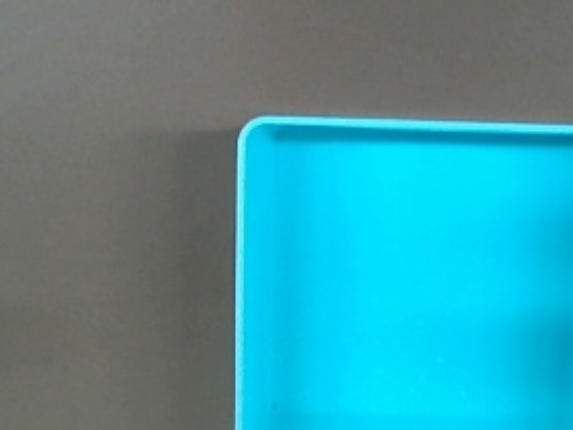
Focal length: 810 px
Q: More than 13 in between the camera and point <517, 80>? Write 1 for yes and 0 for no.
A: 1
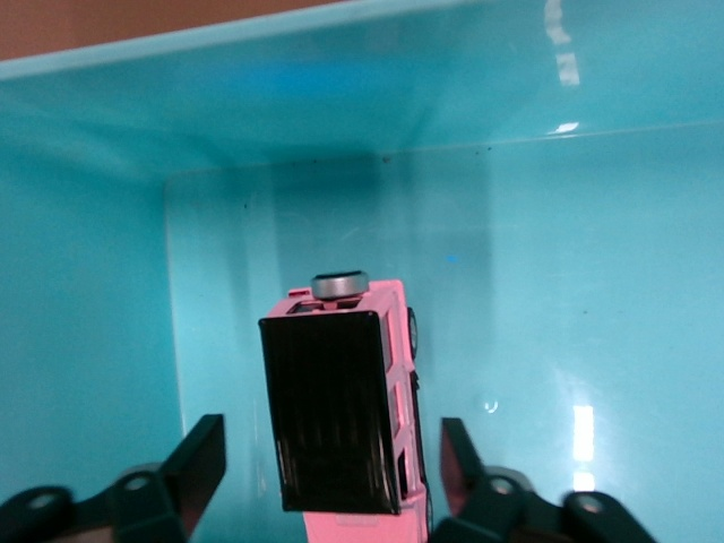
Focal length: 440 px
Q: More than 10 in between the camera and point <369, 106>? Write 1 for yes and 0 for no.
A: 0
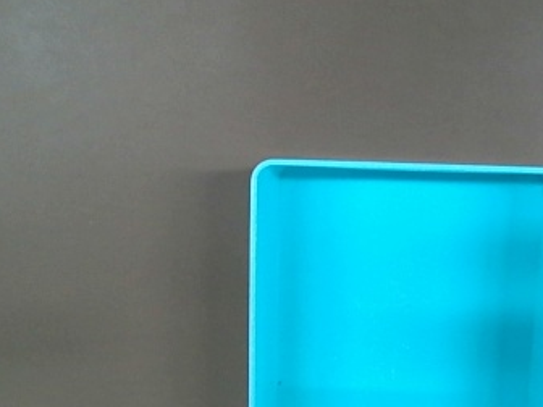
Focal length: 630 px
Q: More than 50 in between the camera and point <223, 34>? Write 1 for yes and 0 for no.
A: 0
